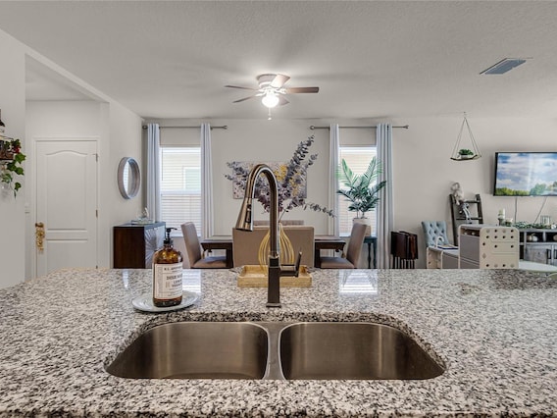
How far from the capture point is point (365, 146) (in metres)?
5.53

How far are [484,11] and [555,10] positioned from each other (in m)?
0.49

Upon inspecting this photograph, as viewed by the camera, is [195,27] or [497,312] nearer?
[497,312]

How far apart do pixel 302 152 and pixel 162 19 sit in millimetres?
1408

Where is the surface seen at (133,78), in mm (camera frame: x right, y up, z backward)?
(-1557, 1398, -3639)

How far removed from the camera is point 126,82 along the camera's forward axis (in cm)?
376

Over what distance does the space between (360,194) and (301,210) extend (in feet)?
3.12

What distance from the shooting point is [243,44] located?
9.37 ft

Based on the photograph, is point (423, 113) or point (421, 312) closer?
point (421, 312)

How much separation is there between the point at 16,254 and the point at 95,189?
5.35ft

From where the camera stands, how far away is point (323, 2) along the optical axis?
2.27 metres

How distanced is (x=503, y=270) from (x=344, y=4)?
190cm

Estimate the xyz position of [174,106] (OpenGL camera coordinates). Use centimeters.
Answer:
(-145, 142, -469)

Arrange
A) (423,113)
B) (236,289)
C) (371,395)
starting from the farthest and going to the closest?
1. (423,113)
2. (236,289)
3. (371,395)

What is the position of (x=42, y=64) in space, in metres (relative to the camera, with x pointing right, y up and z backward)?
(-2.17, 1.33, -3.10)

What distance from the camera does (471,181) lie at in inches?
219

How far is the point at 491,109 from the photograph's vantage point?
194 inches

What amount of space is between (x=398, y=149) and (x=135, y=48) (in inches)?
164

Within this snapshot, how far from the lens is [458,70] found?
3.42 meters

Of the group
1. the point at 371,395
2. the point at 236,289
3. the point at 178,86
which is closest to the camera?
the point at 371,395

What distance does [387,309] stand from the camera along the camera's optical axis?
0.97 metres

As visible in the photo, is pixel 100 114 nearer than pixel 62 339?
No

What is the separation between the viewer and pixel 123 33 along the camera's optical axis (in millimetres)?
2667
